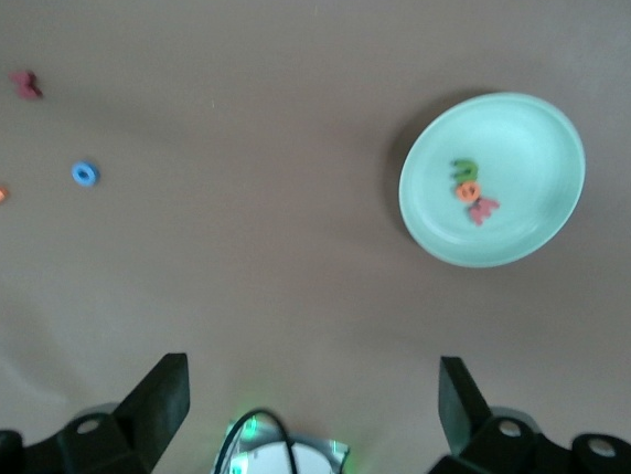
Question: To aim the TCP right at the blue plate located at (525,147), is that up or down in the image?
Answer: up

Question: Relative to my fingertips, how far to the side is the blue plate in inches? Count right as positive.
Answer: 8.2

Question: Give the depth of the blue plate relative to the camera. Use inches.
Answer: 18.1

